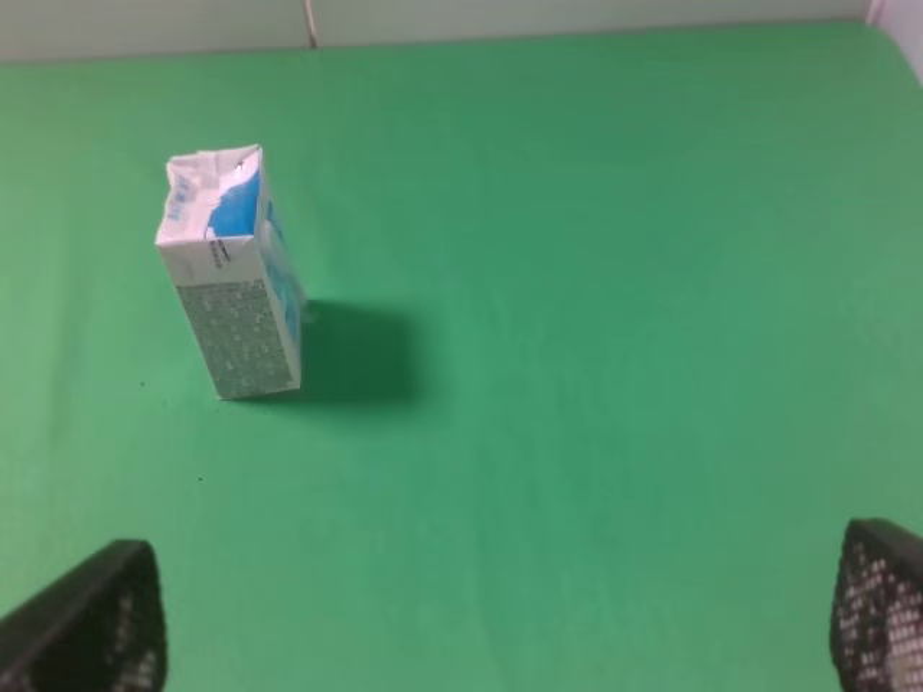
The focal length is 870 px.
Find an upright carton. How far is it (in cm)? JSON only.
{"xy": [234, 281], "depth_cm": 37.9}
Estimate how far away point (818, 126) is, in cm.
57.3
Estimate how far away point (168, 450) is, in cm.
42.1
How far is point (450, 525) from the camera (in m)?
0.39
